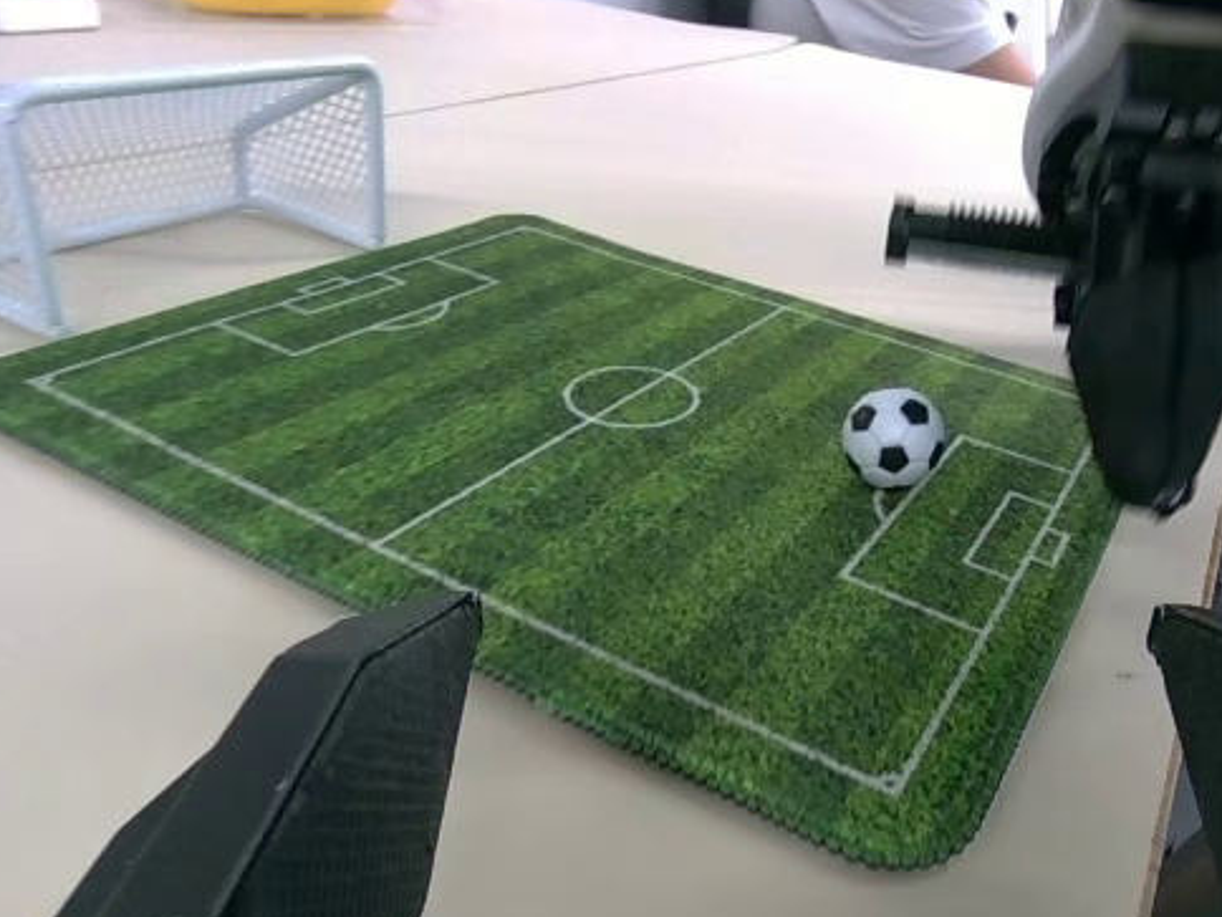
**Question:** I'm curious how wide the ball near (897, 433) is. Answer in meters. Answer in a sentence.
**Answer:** Measured across, the ball near (897, 433) comes to 0.023 m.

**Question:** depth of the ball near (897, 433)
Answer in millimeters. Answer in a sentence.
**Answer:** The ball near (897, 433) is at a depth of 221 mm.

